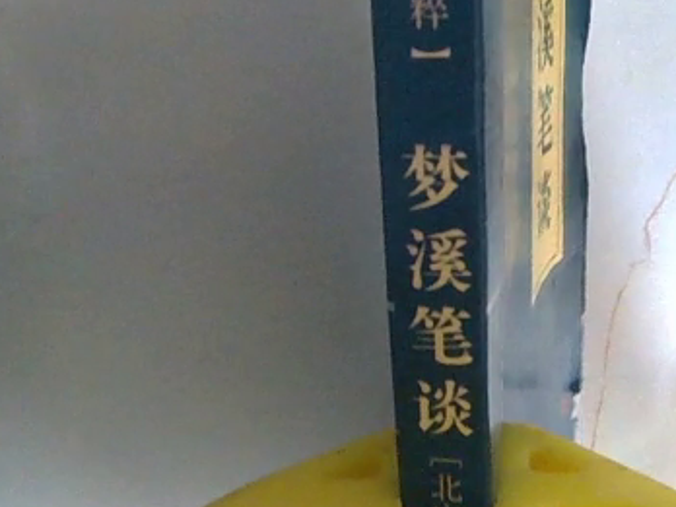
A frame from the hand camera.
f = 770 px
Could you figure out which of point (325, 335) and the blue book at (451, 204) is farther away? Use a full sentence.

Between point (325, 335) and the blue book at (451, 204), the object deeper in the scene is point (325, 335).

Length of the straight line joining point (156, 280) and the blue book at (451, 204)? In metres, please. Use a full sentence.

In the real scene, point (156, 280) and the blue book at (451, 204) are separated by 0.127 metres, point to point.

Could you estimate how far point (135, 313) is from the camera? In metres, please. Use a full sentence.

In camera coordinates, point (135, 313) has a depth of 0.178 metres.

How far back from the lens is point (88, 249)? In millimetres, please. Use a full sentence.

The z-distance from the camera to point (88, 249) is 172 millimetres.

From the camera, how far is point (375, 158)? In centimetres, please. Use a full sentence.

The distance between the lens and point (375, 158) is 19.9 centimetres.

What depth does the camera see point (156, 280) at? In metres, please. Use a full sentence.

The z-distance from the camera to point (156, 280) is 0.179 metres.

